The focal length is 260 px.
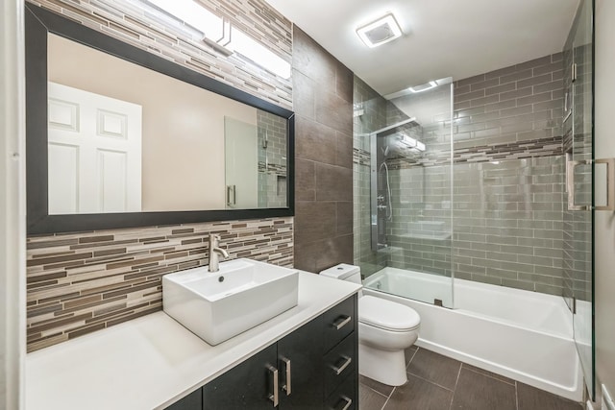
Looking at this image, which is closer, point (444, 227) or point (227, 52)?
point (227, 52)

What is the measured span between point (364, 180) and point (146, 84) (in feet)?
6.73

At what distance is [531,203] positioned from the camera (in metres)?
2.42

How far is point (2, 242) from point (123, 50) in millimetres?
1066

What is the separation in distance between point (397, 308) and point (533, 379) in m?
0.95

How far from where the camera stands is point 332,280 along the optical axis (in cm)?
146

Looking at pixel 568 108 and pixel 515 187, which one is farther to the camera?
pixel 515 187

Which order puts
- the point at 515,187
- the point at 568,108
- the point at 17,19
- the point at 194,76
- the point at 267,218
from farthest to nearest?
1. the point at 515,187
2. the point at 568,108
3. the point at 267,218
4. the point at 194,76
5. the point at 17,19

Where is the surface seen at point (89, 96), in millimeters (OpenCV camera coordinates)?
(-785, -392, 950)

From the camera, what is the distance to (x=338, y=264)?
226cm

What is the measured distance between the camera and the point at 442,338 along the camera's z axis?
2.11 m

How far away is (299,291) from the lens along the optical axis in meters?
1.33

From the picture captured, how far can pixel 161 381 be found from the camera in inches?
26.8

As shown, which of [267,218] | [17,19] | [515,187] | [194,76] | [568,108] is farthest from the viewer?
[515,187]

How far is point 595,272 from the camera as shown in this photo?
1297 mm

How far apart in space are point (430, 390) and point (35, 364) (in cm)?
200

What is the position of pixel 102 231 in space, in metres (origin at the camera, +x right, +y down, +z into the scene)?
(-0.75, 0.10, 0.97)

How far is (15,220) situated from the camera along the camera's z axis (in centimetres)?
29

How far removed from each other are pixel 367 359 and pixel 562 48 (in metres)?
2.94

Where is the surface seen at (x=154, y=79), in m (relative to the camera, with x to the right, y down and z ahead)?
(-0.65, -0.53, 1.12)

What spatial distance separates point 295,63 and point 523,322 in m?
2.86

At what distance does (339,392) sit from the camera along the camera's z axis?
49.2 inches
